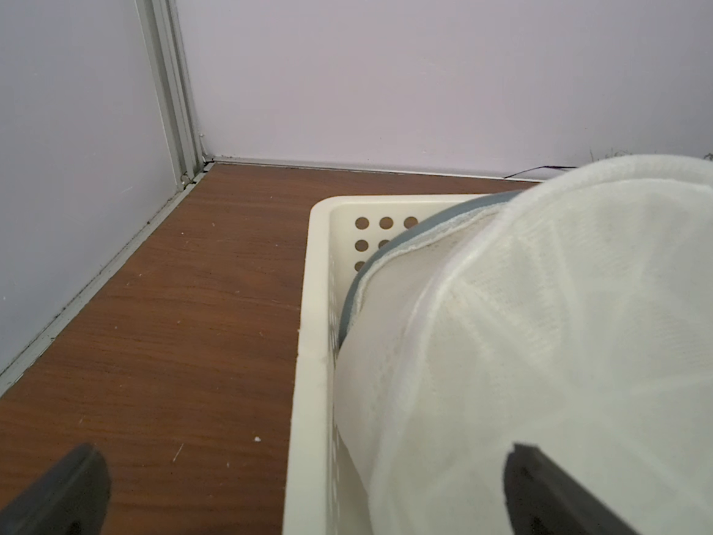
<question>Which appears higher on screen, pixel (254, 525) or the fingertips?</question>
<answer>the fingertips</answer>
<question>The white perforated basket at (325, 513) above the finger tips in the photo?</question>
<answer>no</answer>
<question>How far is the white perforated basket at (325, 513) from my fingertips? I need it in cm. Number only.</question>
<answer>2.5</answer>
